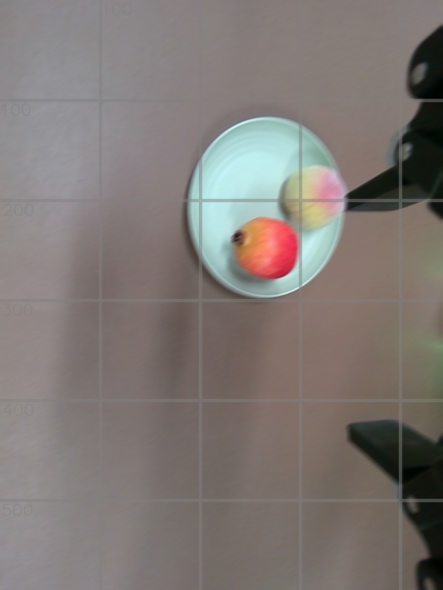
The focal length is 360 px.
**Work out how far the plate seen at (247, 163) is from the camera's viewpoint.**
453 millimeters

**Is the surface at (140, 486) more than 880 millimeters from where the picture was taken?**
Nope

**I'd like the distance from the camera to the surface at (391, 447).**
124 millimeters

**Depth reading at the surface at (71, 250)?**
393 millimeters

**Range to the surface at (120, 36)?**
373 millimeters

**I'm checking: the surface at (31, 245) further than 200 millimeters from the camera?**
Yep

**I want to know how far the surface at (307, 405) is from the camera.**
567 millimeters

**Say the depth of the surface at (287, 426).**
560 millimeters

